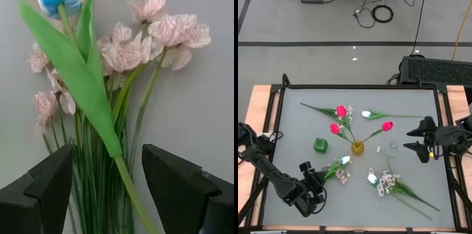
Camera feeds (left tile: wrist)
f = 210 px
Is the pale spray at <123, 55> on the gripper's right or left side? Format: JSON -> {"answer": "right"}
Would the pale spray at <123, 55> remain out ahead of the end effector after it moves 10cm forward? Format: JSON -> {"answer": false}
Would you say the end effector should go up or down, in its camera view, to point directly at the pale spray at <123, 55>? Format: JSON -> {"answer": "up"}
